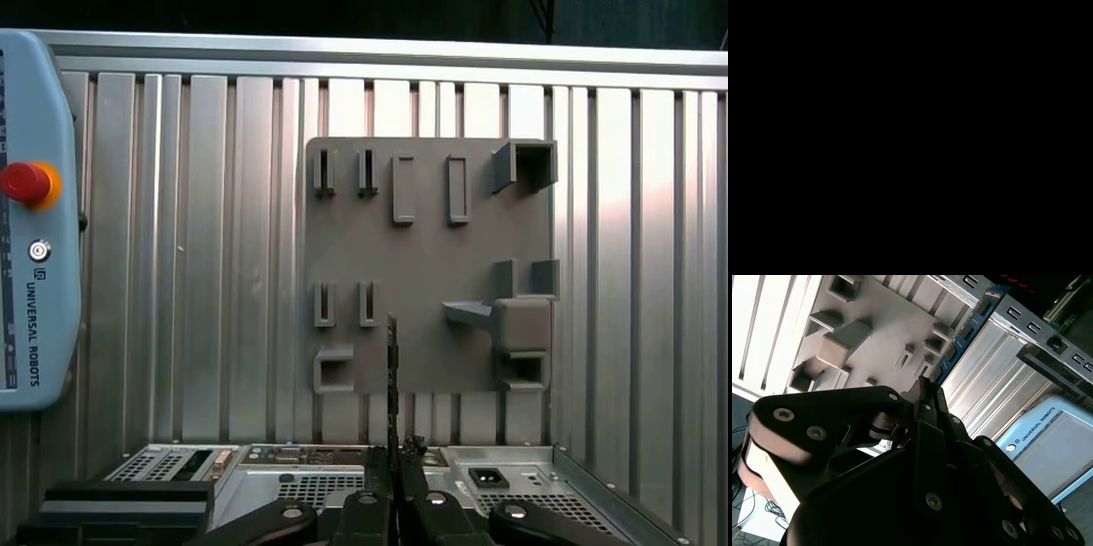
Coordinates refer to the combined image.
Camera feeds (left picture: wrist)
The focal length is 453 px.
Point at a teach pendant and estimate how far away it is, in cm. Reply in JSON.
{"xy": [34, 227], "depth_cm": 33.6}
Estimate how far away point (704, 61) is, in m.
0.399
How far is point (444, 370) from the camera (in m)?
0.381
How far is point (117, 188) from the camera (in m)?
0.379
